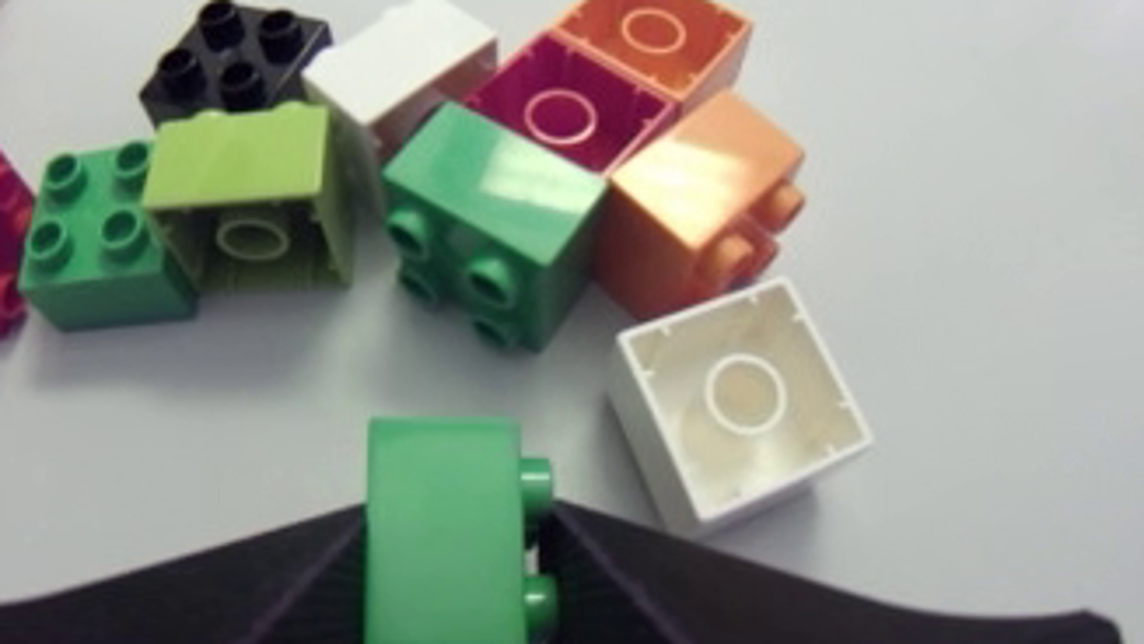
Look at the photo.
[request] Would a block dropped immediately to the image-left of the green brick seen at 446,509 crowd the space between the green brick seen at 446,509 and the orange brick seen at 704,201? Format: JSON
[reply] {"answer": "no"}
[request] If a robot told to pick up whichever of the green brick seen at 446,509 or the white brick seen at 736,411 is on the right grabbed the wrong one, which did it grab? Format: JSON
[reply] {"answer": "the green brick"}
